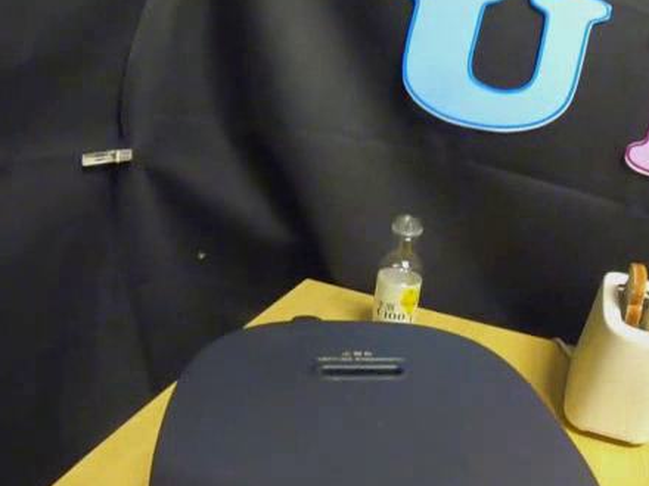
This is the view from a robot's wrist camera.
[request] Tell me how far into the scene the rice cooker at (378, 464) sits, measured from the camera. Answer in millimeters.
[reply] Maybe 203 millimeters.
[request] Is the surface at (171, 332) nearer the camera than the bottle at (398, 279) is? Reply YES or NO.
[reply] NO
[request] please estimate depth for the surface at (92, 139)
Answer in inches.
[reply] Somewhere near 31.9 inches.
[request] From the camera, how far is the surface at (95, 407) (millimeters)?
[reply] It's roughly 878 millimeters from the lens.
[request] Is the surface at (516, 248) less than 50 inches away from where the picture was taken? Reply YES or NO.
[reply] YES
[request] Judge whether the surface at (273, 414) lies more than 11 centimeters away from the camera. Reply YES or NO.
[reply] YES
